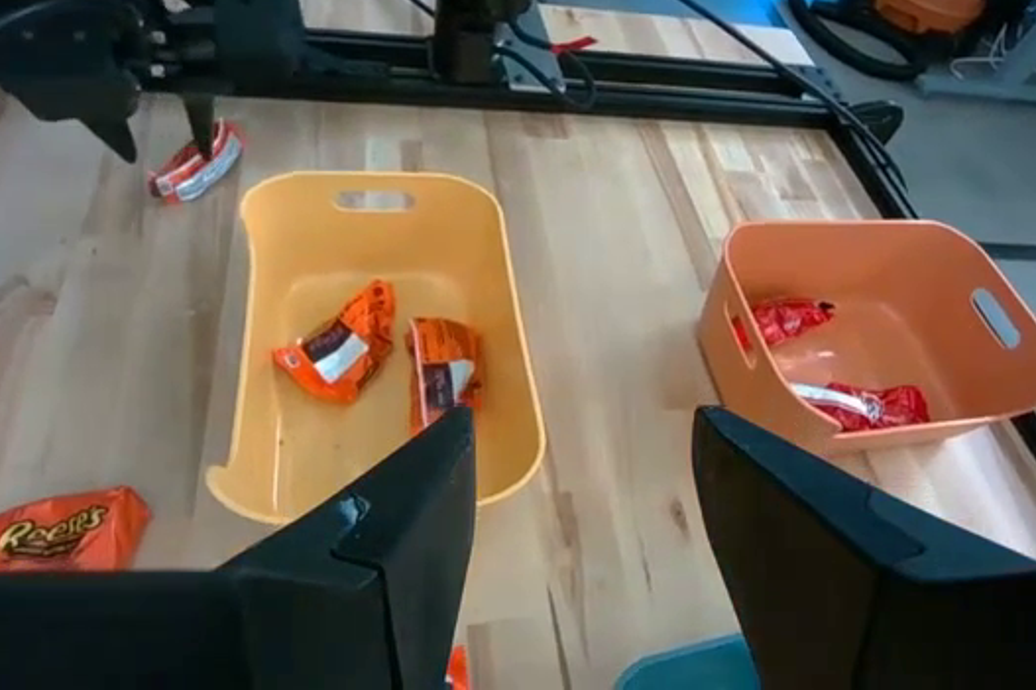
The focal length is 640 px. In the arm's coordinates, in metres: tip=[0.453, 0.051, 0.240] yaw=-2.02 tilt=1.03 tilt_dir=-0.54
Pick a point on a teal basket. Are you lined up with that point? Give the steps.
Teal basket: pixel (694, 659)
Where the gripper would land if lowered straight down: (489, 688)
Error right in the image ~ 0.075 m
Error up in the image ~ 0.001 m
Image right, in the arm's axes = (cos(yaw), sin(yaw)) = (cos(-2.02), sin(-2.02)) = (-0.434, -0.901)
Image up, in the arm's axes = (-sin(yaw), cos(yaw)) = (0.901, -0.434)
Move = error right * image right + error up * image up = 0.075 * (-0.434, -0.901) + 0.001 * (0.901, -0.434) = (-0.032, -0.068) m
Target = tip + move = (0.453, 0.051) + (-0.032, -0.068) = (0.421, -0.017) m
Distance to move = sqrt((-0.032)**2 + (-0.068)**2) = 0.075 m
Lined up (within 0.02 m)? 0.075 >= 0.02, so no
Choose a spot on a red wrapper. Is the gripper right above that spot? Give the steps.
Red wrapper: pixel (862, 407)
Where the gripper would land if lowered straight down: (489, 688)
Error right in the image ~ 0.211 m
Error up in the image ~ 0.146 m
Image right, in the arm's axes = (cos(yaw), sin(yaw)) = (cos(-2.02), sin(-2.02)) = (-0.434, -0.901)
Image up, in the arm's axes = (-sin(yaw), cos(yaw)) = (0.901, -0.434)
Move = error right * image right + error up * image up = 0.211 * (-0.434, -0.901) + 0.146 * (0.901, -0.434) = (0.040, -0.253) m
Target = tip + move = (0.453, 0.051) + (0.040, -0.253) = (0.493, -0.202) m
Distance to move = sqrt(0.040**2 + (-0.253)**2) = 0.256 m
Lined up (within 0.02 m)? 0.256 >= 0.02, so no
